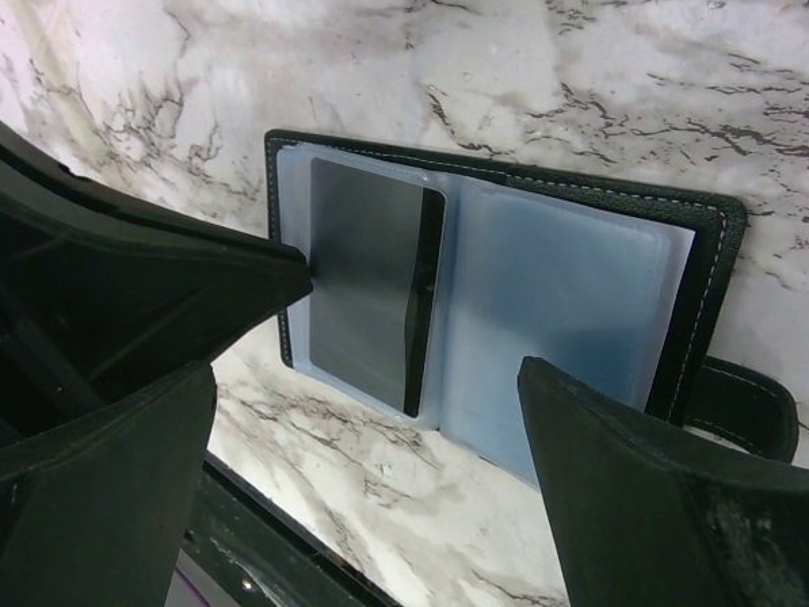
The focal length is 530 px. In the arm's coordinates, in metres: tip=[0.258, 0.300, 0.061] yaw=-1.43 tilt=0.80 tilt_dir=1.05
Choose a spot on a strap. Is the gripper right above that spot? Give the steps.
Strap: pixel (740, 405)
Where the gripper would land: (438, 323)
Error right in the image: about 0.086 m
Error up in the image: about 0.000 m
Image right, in the arm's axes = (cos(yaw), sin(yaw)) = (cos(-1.43), sin(-1.43)) = (0.140, -0.990)
Image up, in the arm's axes = (-sin(yaw), cos(yaw)) = (0.990, 0.140)
Move = error right * image right + error up * image up = 0.086 * (0.140, -0.990) + 0.000 * (0.990, 0.140) = (0.012, -0.085) m
New position = tip + move = (0.258, 0.300) + (0.012, -0.085) = (0.270, 0.215) m
Distance to move = sqrt(0.012^2 + (-0.085)^2) = 0.086 m
Lined up (within 0.02 m)? 0.086 >= 0.02, so no
